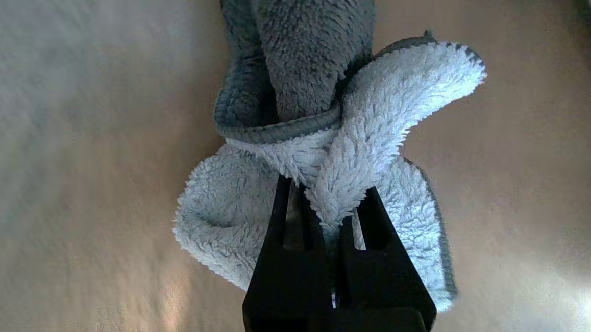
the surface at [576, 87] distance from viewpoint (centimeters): 26.2
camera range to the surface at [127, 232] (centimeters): 15.1
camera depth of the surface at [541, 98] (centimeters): 25.1
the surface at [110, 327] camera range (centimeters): 15.5
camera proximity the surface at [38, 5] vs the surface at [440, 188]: surface at [38, 5]
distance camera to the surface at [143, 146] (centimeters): 14.8
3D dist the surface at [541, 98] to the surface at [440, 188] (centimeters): 11.1
